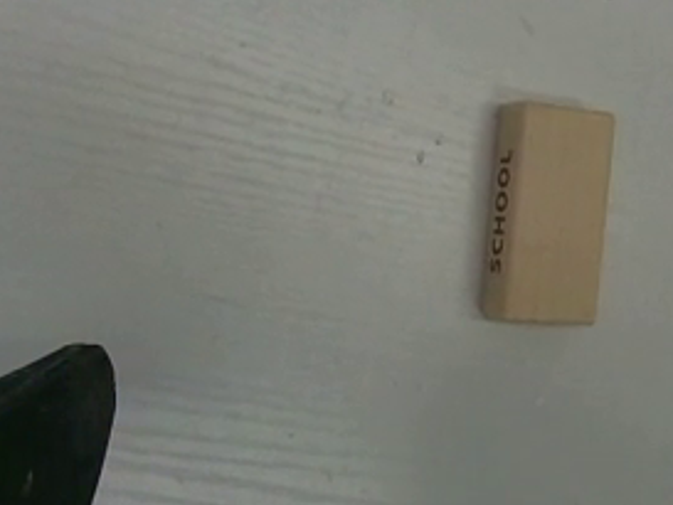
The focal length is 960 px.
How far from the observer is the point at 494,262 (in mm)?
260

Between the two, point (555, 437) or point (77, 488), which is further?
point (555, 437)

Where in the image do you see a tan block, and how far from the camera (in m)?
(546, 210), 0.255 m

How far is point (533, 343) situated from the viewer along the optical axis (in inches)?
10.66

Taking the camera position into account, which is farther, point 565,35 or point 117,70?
point 565,35

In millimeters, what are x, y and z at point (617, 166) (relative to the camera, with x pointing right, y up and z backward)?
(83, 25, -276)

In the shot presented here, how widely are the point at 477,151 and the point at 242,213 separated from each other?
0.219 feet

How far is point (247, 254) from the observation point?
0.803 ft

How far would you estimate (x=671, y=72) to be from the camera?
28.0cm

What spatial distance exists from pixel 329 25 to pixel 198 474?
118mm

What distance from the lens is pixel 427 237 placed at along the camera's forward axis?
25.9 cm

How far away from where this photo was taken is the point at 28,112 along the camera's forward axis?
0.23m

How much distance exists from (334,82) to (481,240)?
0.06 meters

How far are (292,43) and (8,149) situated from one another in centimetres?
7.2

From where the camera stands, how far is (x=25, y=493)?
12.4cm

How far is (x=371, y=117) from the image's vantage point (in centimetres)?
25.2

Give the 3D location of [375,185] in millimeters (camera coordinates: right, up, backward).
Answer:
(11, 18, -254)
